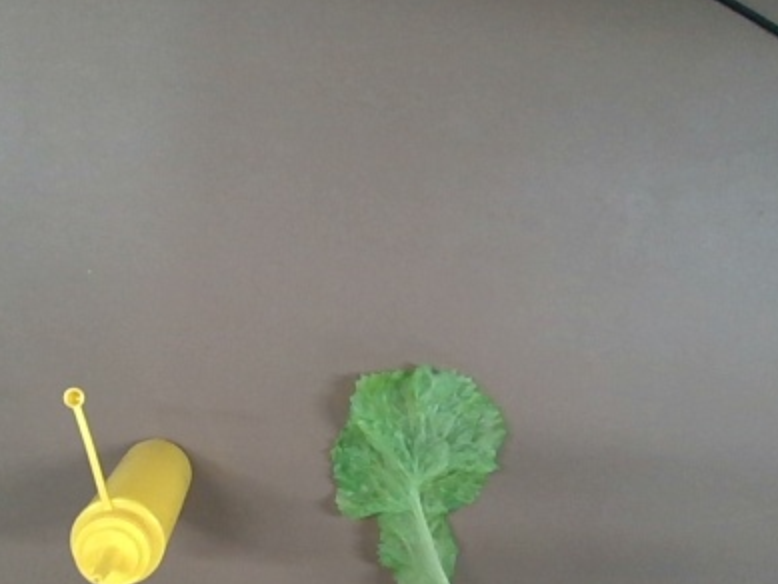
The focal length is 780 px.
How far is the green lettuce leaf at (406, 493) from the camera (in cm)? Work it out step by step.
True span ≈ 14.0 cm
Edges: (390, 569), (435, 368)
Span in pixels = √((435 − 390)² + (569 − 368)²) = 206 px
Depth = focal length × true span ÷ span in pixels = 780 × 14.0 ÷ 206 = 53.0 cm
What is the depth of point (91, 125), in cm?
48.9
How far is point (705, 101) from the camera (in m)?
0.505
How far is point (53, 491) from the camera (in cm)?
52.9
